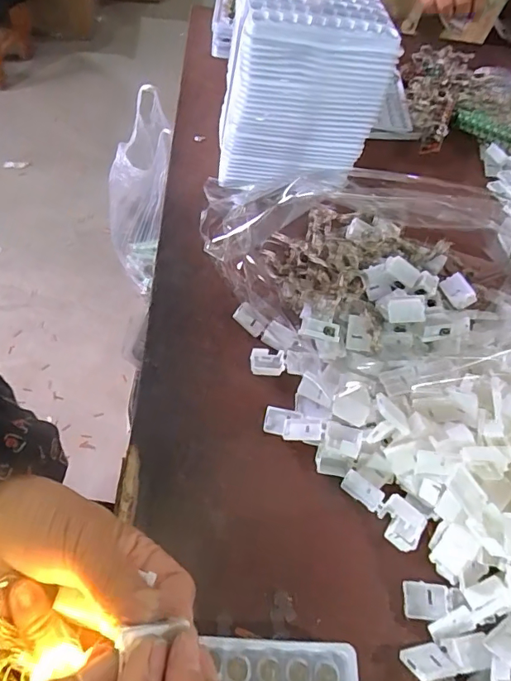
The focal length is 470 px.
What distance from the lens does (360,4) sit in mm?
380

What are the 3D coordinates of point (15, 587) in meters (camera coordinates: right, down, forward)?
(-0.104, 0.106, 0.203)

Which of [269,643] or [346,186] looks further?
[346,186]

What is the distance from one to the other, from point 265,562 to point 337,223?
0.970 feet

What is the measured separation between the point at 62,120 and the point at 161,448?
1542 millimetres

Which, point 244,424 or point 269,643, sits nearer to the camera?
point 269,643

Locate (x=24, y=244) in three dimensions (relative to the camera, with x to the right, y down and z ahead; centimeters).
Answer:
(-67.0, -27.9, 128.7)

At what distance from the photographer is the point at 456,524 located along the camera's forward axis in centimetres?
31.1

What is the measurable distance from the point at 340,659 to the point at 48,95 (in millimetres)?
1792

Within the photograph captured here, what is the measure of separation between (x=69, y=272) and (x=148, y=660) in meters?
1.227

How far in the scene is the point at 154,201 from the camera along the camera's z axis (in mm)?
1064

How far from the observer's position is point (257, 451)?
0.349m

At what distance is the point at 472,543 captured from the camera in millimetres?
305

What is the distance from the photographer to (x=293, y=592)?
0.310m

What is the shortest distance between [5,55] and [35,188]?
23.24 inches

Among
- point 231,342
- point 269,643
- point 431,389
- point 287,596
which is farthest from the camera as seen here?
point 231,342

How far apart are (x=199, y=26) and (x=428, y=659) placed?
2.356 feet

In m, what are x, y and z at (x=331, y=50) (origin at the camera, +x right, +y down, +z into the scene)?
(0.060, -0.231, 0.360)

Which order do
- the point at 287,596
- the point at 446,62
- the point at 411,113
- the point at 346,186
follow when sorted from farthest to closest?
1. the point at 446,62
2. the point at 411,113
3. the point at 346,186
4. the point at 287,596

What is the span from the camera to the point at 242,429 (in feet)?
1.162

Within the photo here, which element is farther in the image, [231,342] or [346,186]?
[346,186]

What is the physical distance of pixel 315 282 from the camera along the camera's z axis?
0.390 metres

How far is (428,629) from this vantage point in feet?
1.014
